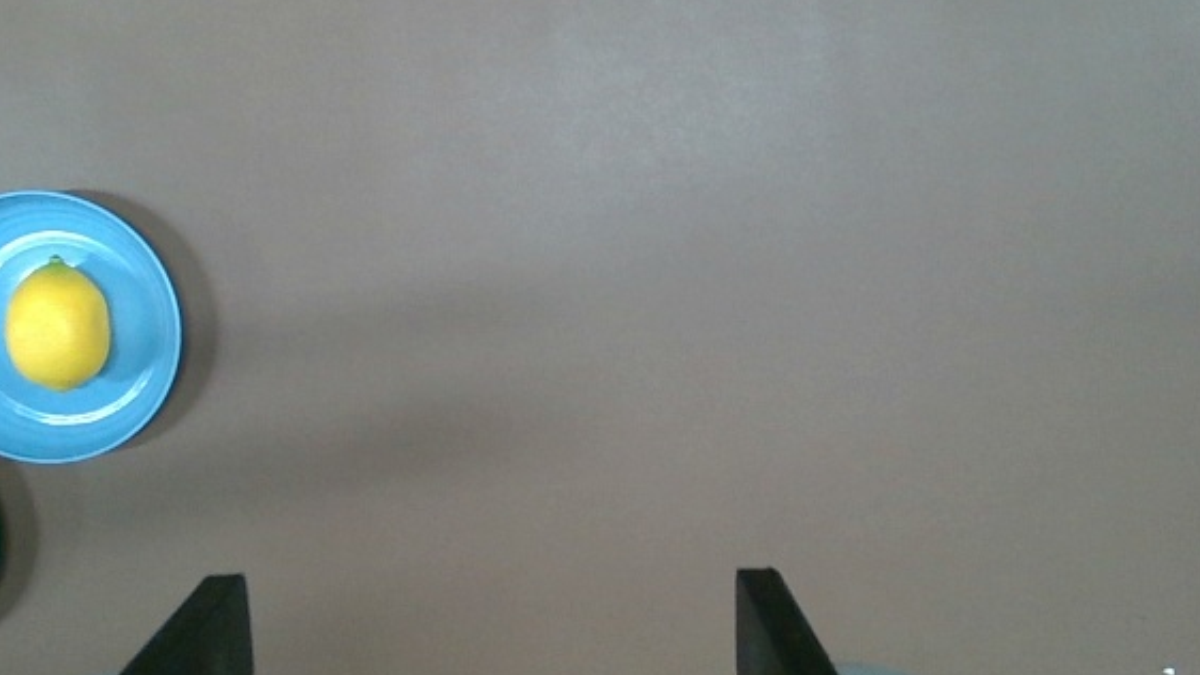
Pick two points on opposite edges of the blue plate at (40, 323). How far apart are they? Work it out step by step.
Real size ≈ 19.6 cm
Opposite edges: (40, 193), (40, 462)
Size in pixels = 462 - 193 = 269 px
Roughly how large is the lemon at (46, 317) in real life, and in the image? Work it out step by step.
Real size ≈ 7.5 cm
Opposite edges: (17, 288), (99, 370)
Size in pixels = √((99 - 17)² + (370 - 288)²) = 116 px
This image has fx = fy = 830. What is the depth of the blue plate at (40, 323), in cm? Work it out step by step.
Distance from the camera = focal length · real size / size in pixels = 830 · 19.6 / 269 = 60.5 cm
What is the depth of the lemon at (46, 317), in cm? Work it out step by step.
Distance from the camera = focal length · real size / size in pixels = 830 · 7.5 / 116 = 53.7 cm
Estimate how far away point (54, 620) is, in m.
0.633
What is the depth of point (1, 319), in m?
0.601
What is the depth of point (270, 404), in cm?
61.9
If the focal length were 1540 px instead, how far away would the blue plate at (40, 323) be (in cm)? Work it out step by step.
Distance from the camera = focal length · real size / size in pixels = 1540 · 19.6 / 269 = 112.2 cm
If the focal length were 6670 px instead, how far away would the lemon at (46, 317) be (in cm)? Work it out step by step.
Distance from the camera = focal length · real size / size in pixels = 6670 · 7.5 / 116 = 431.2 cm
